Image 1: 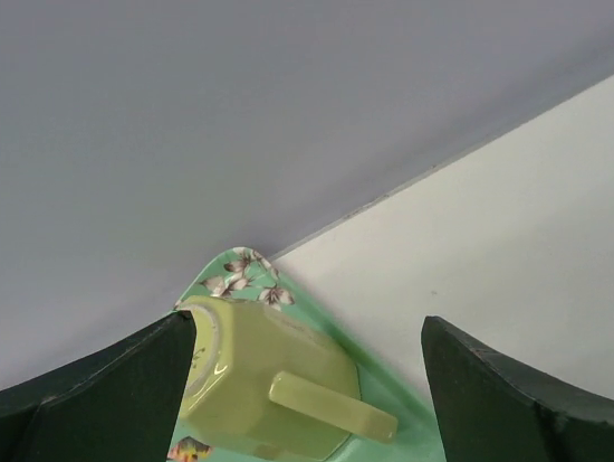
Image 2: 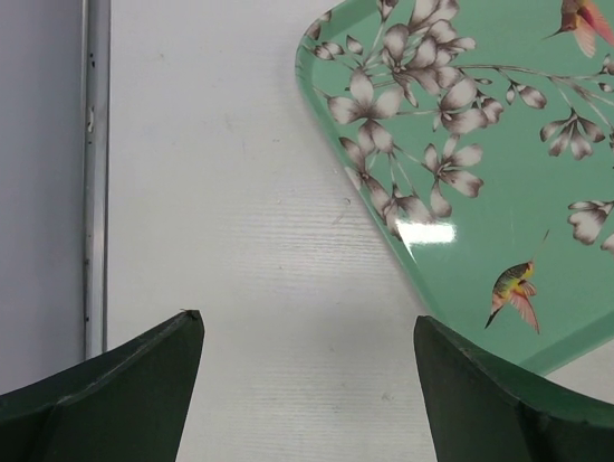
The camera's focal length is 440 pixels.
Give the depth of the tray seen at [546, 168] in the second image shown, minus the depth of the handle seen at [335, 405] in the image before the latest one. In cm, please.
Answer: 11.4cm
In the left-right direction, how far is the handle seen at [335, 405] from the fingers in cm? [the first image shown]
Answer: right: 1.2cm
